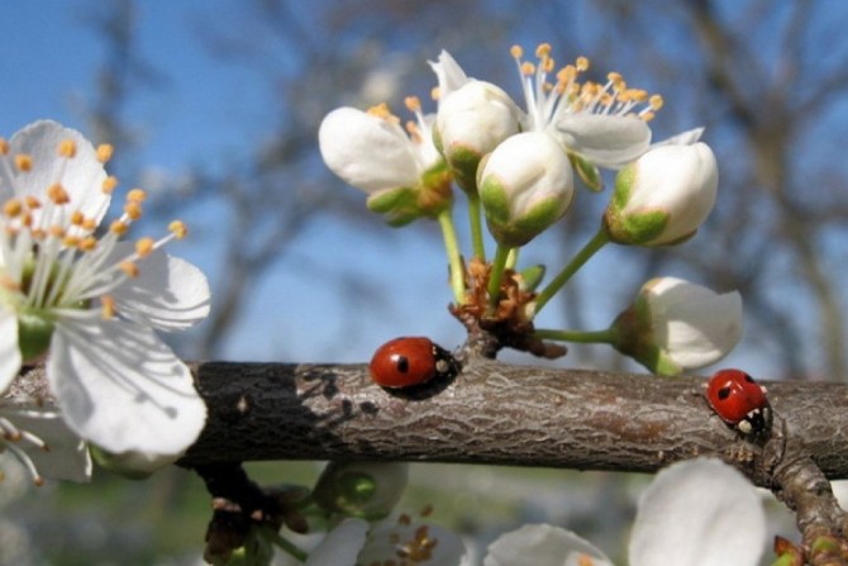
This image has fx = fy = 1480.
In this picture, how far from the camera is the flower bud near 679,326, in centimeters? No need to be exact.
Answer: 9 centimeters
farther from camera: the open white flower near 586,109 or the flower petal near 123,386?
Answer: the open white flower
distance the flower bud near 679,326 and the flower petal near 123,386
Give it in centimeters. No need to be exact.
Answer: 3 centimeters
